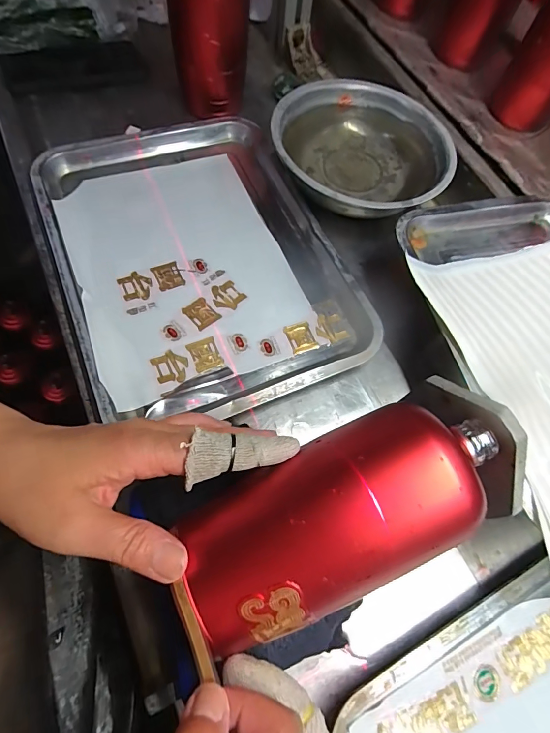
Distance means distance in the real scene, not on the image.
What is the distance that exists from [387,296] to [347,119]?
0.250 metres

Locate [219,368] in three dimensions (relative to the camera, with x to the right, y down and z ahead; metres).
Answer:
(-0.050, 0.002, 0.347)

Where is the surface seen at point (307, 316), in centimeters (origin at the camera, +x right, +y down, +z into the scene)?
(3.2, -4.9, 37.6)

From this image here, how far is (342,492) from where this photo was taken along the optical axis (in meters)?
0.202

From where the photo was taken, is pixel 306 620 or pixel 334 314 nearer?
pixel 306 620

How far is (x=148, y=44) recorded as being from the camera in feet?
1.788

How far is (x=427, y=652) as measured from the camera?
0.264 meters

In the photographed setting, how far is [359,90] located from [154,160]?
0.870ft

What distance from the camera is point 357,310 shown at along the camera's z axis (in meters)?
0.376

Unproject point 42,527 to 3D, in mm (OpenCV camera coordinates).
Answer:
(-106, 73, 174)

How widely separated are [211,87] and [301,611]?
1.746 ft

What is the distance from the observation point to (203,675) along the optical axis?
0.174m

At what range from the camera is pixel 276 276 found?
39.2 centimetres

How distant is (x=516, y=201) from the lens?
0.400 metres

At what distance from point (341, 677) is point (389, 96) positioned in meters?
0.590

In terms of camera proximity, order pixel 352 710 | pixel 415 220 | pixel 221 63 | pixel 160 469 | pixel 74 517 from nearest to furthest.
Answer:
pixel 74 517 → pixel 160 469 → pixel 352 710 → pixel 415 220 → pixel 221 63

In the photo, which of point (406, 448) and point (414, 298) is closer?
point (406, 448)

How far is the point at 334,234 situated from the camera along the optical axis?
0.445 meters

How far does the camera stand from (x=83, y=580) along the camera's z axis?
306 millimetres

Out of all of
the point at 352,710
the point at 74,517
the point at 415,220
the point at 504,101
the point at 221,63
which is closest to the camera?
the point at 74,517

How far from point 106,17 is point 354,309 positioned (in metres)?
0.563

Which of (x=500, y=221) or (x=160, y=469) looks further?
(x=500, y=221)

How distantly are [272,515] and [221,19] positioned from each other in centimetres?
47.1
